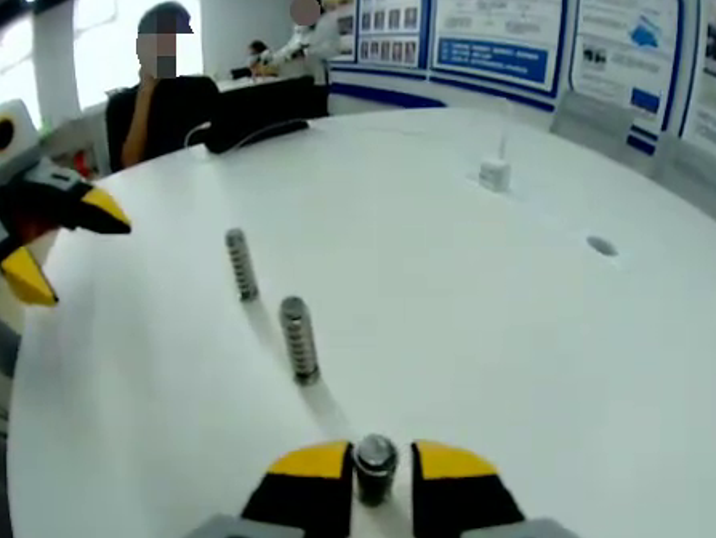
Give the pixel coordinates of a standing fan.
I can't answer that: there isn't a standing fan in the photo.
Do you have the upright grey coiled metal spring in sight? Write 1 for yes and 0 for no.
1
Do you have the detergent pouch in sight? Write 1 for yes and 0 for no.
0
